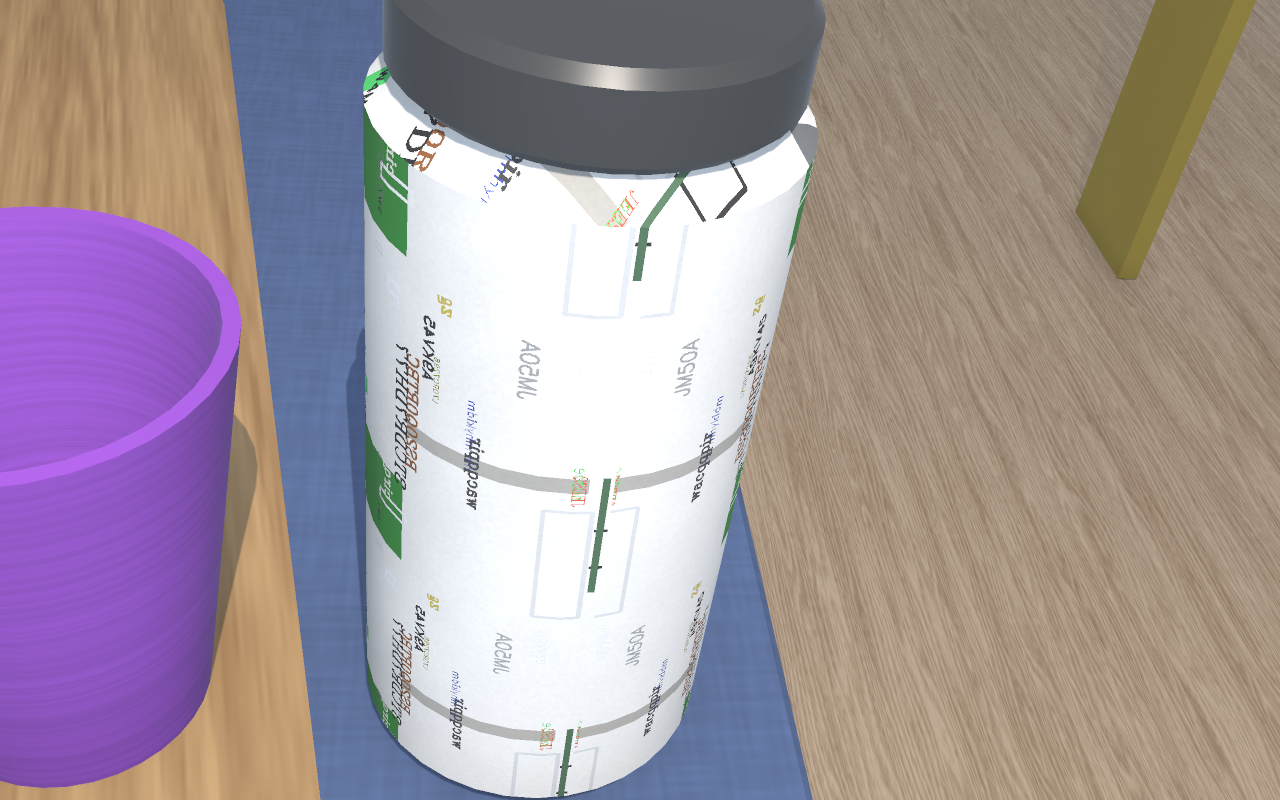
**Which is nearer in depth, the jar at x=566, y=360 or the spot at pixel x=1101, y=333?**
the jar at x=566, y=360

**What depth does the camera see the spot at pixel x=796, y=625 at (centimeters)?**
149.6 centimetres

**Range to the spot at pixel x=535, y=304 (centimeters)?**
18.5 centimetres

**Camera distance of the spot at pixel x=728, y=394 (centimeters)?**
20.9 centimetres

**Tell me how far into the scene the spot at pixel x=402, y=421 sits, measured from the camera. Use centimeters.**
21.2 centimetres

